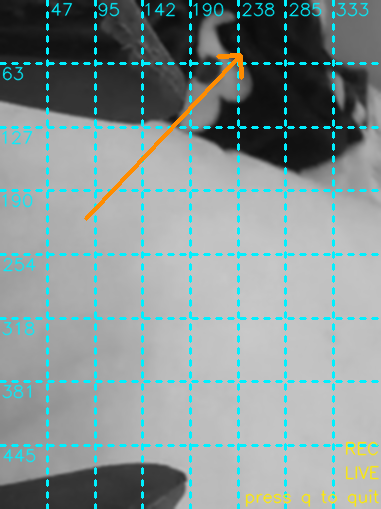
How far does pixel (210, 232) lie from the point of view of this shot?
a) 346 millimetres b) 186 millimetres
a) 346 millimetres
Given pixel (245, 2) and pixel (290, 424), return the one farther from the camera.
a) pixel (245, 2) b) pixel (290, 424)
a) pixel (245, 2)
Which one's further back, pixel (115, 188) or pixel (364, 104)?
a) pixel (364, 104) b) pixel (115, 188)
a) pixel (364, 104)
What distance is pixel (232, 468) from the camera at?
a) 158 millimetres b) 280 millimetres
b) 280 millimetres
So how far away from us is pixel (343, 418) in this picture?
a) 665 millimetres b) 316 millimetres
b) 316 millimetres
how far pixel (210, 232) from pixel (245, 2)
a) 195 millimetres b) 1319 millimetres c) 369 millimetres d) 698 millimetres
c) 369 millimetres
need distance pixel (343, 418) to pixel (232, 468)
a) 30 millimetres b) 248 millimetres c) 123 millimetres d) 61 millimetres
d) 61 millimetres
